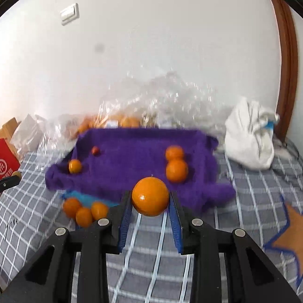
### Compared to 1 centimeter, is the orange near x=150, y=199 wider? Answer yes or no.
yes

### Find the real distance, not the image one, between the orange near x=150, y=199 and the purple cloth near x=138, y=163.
22.4 centimeters

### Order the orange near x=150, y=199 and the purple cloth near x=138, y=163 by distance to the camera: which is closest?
the orange

